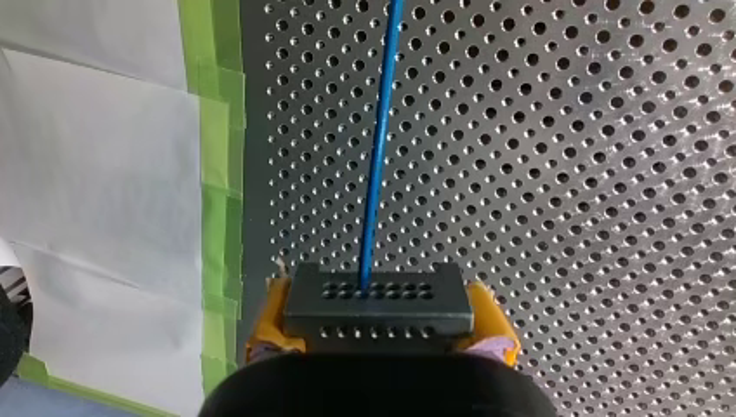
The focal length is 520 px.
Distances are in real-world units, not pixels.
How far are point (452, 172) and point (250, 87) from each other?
0.173m

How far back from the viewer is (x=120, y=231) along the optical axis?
0.543 meters

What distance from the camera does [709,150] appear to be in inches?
13.87

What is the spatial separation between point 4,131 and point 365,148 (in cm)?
37.4

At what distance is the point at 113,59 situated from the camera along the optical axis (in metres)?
0.438

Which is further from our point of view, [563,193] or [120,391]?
[120,391]

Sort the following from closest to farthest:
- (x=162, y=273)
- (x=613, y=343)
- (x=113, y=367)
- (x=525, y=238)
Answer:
(x=525, y=238), (x=613, y=343), (x=162, y=273), (x=113, y=367)

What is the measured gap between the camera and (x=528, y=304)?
451mm

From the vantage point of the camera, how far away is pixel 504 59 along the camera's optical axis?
361 mm

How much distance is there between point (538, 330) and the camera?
1.503ft

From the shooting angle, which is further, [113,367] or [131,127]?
[113,367]

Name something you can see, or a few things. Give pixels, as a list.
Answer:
- black connector (374, 311)

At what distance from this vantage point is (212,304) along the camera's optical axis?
0.547m

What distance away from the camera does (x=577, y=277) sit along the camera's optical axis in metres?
0.423

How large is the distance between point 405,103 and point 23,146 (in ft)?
1.300

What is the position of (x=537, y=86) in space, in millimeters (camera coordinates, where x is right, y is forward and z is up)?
(115, 361, 94)

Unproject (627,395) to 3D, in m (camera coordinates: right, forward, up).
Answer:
(0.229, 0.467, -0.153)

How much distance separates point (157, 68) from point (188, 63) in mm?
31
